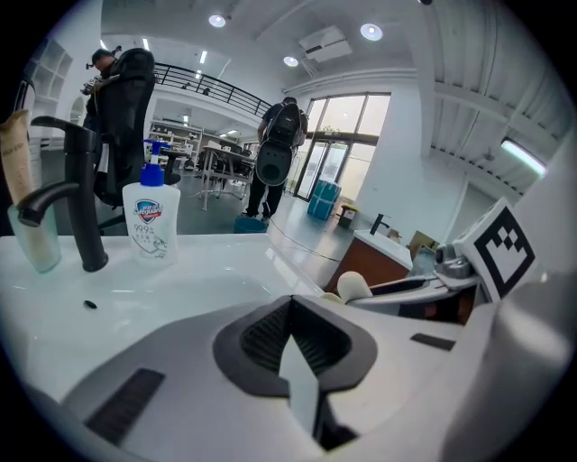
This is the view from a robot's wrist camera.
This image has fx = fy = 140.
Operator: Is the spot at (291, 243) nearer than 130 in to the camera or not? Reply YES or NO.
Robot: YES
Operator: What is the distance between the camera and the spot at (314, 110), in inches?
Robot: Approximately 163.6 in
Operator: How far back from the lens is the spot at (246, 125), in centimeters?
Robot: Approximately 406.3 cm
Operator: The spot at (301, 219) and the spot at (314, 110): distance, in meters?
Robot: Approximately 4.753 m
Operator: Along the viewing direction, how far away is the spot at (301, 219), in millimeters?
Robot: Approximately 2478 mm
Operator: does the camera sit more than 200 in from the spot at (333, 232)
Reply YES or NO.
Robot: NO
